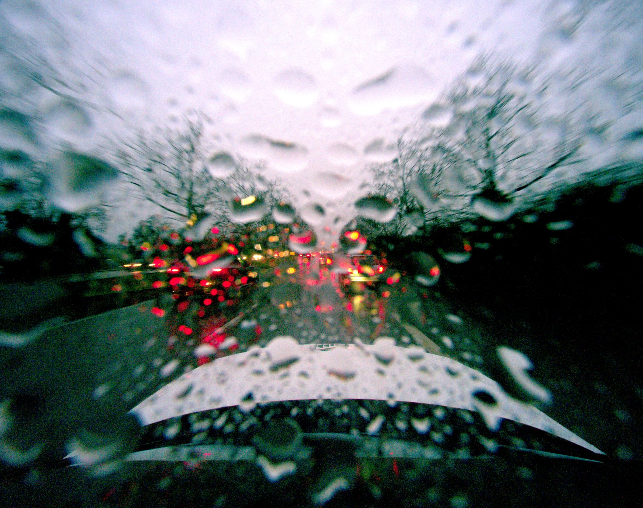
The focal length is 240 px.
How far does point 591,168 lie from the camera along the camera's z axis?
876 cm

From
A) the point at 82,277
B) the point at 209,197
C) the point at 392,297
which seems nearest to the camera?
the point at 392,297

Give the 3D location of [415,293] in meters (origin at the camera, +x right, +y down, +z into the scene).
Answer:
(3.29, 1.49, 8.86)

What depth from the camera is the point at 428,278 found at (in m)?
13.0

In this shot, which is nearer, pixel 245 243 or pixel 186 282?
pixel 186 282

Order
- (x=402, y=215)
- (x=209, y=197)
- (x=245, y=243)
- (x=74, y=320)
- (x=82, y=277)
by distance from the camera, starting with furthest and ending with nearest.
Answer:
(x=245, y=243)
(x=402, y=215)
(x=209, y=197)
(x=82, y=277)
(x=74, y=320)

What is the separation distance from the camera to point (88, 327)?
503cm

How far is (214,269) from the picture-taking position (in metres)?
7.16

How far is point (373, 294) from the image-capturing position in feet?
30.8

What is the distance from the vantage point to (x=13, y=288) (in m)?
10.4

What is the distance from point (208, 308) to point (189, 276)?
3.40 feet

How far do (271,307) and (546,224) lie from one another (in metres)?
12.6

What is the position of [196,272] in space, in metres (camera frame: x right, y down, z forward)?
(-3.38, 0.50, 6.28)

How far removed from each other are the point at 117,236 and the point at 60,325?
61.0m

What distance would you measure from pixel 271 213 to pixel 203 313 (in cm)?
2679

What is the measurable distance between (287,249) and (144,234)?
31.3 meters

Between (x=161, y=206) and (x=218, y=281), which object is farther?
(x=161, y=206)

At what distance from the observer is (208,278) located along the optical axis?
22.1 ft

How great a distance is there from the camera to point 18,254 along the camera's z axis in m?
27.2

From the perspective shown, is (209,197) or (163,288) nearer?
(163,288)

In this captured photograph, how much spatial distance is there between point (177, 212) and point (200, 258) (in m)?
12.9

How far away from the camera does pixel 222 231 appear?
2657cm

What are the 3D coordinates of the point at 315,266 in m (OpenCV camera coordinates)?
(-1.06, 1.37, 24.94)
